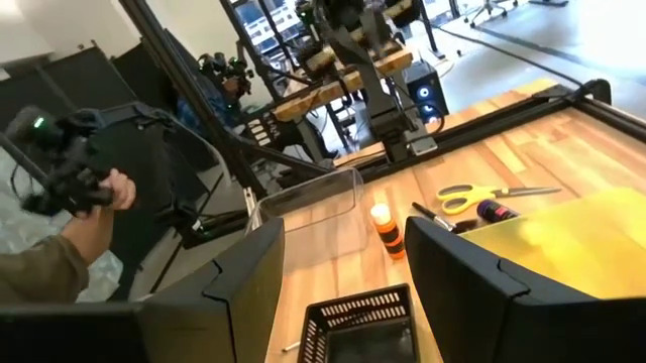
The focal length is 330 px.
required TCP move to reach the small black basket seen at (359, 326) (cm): right: 4.4 / down: 31.3 / forward: 27.7
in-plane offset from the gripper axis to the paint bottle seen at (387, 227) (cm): right: 9.3 / down: 20.2
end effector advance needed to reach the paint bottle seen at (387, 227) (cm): 37.3
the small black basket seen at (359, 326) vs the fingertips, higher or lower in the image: lower
